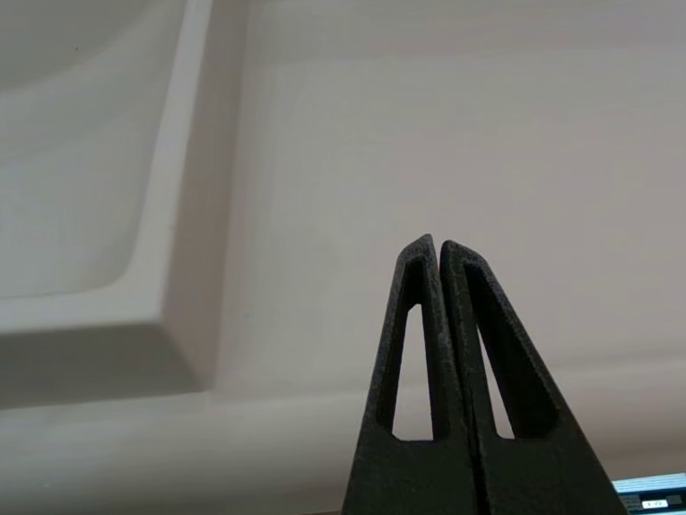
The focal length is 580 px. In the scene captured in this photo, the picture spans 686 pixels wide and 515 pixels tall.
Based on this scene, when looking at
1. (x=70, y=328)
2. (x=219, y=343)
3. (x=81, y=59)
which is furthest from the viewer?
(x=81, y=59)

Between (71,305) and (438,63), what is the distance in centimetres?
30.1

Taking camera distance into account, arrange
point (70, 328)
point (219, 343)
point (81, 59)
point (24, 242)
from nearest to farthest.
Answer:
1. point (70, 328)
2. point (219, 343)
3. point (24, 242)
4. point (81, 59)

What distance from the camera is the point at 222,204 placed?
304mm

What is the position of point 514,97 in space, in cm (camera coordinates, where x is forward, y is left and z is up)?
(37.3, -11.3, 10.4)

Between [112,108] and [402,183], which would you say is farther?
[112,108]

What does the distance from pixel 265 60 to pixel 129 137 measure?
0.107 meters

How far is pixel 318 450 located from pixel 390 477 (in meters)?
0.158

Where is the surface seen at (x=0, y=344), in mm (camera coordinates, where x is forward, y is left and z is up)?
(199, 111, -29)

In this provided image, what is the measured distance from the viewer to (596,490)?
0.218 feet

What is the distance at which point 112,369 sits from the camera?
21.5cm

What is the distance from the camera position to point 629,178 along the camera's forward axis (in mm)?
316

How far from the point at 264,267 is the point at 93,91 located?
9.80 inches

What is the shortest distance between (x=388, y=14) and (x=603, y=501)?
0.439 metres

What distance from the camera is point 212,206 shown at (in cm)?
28.5

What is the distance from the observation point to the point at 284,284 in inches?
11.30

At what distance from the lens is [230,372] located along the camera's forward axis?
254 mm

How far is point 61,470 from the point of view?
8.81 inches

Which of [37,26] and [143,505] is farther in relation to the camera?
[37,26]

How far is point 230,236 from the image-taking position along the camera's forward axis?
312mm

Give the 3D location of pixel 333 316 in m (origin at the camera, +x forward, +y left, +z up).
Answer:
(0.272, 0.004, -0.028)

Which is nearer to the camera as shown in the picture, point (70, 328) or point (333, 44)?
point (70, 328)

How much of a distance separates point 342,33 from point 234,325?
258mm
